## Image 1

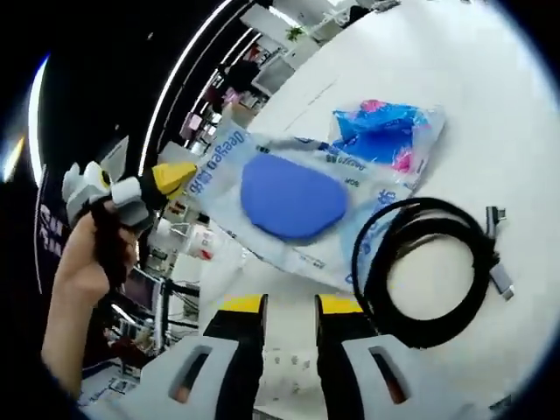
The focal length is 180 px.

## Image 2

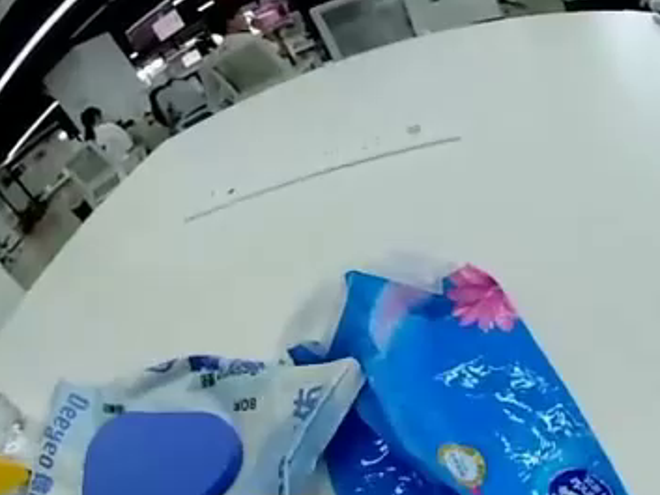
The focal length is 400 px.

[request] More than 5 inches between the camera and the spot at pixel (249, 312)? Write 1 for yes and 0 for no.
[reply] 1
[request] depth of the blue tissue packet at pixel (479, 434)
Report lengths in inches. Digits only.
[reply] 4
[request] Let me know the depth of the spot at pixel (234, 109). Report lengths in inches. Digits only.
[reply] 35
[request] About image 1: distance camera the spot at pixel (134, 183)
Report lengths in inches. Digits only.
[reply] 5
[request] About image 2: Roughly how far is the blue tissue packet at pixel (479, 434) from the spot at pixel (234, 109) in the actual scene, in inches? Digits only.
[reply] 36
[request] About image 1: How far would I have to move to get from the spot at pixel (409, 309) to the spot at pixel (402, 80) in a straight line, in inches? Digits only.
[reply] 11
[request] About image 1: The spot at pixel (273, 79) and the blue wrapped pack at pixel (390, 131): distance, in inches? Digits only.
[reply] 74
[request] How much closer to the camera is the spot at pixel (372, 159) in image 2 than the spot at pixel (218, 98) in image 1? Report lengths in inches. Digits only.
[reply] 88
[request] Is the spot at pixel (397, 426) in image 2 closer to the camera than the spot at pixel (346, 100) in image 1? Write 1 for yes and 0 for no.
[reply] 1
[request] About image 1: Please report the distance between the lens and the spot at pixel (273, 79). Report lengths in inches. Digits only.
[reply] 59
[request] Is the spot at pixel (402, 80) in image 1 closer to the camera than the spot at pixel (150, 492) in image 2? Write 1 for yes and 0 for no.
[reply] 0
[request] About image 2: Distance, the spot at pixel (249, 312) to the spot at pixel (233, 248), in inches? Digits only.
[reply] 4
